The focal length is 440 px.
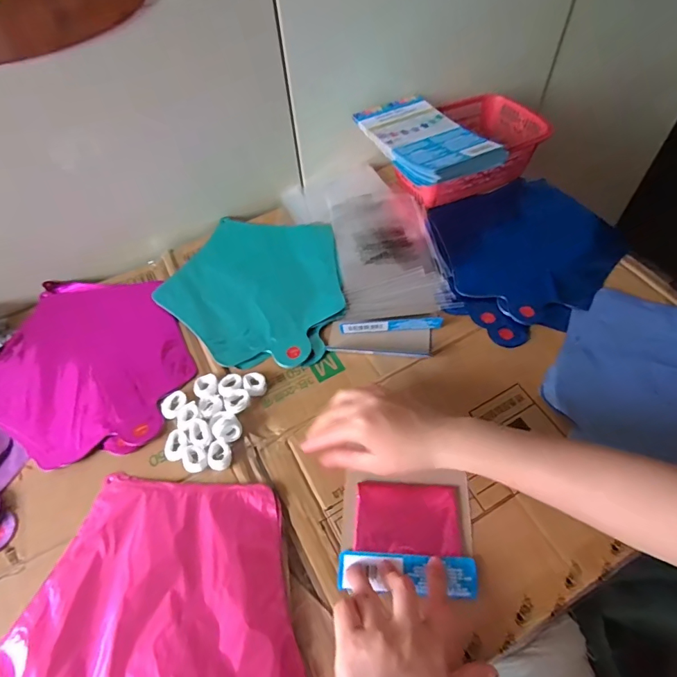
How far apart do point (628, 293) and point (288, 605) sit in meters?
0.524

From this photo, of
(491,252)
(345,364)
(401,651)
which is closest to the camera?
(401,651)

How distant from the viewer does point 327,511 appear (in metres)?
0.407

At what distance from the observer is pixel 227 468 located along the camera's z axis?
1.407 feet

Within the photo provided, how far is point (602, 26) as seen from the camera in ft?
3.267

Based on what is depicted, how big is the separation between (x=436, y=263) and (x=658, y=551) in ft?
1.217

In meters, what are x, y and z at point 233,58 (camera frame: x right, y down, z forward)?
(-0.158, -0.421, 0.664)

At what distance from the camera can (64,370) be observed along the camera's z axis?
0.508 m

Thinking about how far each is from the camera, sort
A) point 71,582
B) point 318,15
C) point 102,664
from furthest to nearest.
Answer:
point 318,15
point 71,582
point 102,664

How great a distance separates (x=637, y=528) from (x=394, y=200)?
49.5 centimetres

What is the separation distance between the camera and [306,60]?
655 mm

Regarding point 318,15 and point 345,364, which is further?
point 318,15

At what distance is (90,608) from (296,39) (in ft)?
2.380

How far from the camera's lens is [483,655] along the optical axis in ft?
1.127

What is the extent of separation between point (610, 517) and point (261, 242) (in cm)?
49.5

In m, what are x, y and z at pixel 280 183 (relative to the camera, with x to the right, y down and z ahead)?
(-0.091, -0.243, 0.692)

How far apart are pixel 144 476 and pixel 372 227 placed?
1.368 ft

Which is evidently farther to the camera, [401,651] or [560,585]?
[560,585]

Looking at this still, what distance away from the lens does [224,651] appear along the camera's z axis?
343 millimetres

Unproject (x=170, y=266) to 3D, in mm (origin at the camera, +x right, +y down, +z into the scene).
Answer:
(-229, -98, 603)

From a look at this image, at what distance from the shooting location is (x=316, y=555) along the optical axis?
1.269ft

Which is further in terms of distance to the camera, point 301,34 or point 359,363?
point 301,34

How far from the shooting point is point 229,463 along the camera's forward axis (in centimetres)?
43.1
